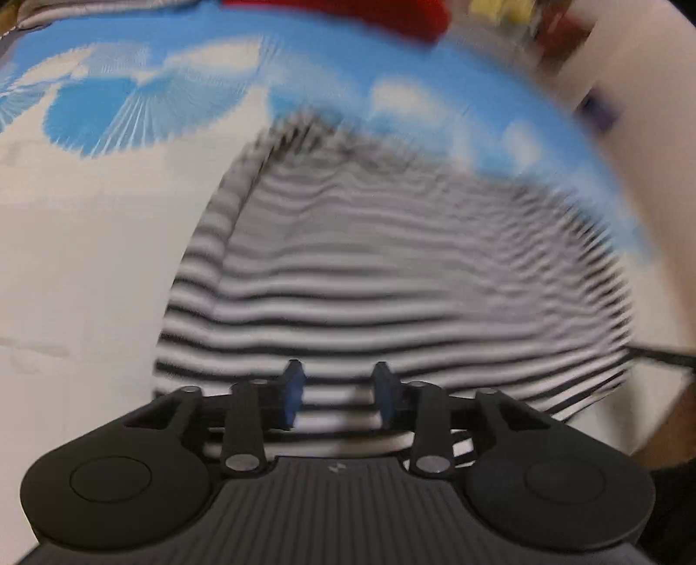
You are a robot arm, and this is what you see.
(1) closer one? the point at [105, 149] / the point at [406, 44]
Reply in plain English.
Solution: The point at [105, 149] is the nearer one.
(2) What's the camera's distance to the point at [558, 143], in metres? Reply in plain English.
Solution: Close to 0.705 meters.
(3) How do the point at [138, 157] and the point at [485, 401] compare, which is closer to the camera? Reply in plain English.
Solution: It's the point at [485, 401].
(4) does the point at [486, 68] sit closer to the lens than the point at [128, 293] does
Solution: no
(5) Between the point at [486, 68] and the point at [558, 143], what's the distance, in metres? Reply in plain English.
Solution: approx 0.377 meters
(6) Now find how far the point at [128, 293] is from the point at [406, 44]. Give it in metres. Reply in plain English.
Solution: Around 0.850 meters.
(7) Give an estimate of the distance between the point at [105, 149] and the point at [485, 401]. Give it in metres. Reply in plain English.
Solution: roughly 0.361 meters
